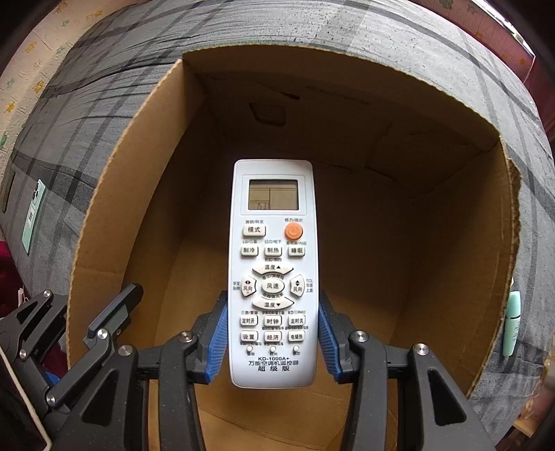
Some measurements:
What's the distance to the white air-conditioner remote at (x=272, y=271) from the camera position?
~10.7 centimeters

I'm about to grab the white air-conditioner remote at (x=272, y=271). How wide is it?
~4.6 centimeters

